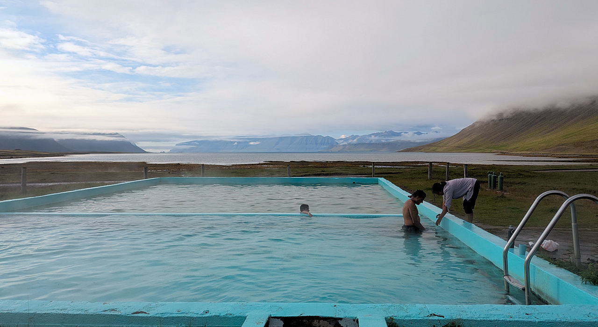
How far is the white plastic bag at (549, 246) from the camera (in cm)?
596.3
